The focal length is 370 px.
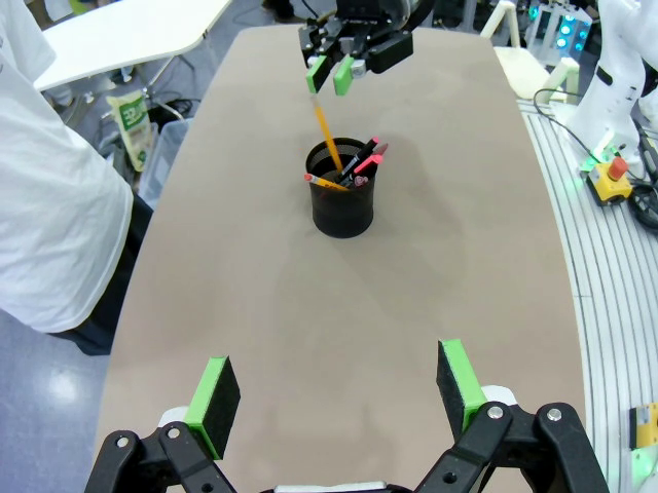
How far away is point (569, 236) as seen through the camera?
620mm

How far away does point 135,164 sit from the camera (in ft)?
5.284

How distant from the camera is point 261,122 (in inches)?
23.69

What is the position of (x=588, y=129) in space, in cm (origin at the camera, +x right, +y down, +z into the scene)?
(58.2, -28.6, 67.4)

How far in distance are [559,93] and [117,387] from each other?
1.202 meters

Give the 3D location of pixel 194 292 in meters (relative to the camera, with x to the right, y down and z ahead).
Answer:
(-0.177, 0.047, 0.457)

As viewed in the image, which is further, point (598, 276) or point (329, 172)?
point (598, 276)

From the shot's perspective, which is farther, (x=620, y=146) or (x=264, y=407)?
(x=620, y=146)

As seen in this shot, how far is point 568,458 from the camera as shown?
0.069m

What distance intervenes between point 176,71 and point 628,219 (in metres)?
2.784

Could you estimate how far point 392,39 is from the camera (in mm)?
357

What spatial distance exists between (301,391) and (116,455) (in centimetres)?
32.8

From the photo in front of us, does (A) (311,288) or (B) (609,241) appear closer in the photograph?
(A) (311,288)

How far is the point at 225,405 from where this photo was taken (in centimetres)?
13.0

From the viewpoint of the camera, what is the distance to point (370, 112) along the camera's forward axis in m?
0.603

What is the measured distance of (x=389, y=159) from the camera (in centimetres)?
54.9

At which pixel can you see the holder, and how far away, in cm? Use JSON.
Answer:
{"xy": [344, 194], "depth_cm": 41.0}

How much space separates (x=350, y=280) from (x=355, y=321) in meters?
0.054
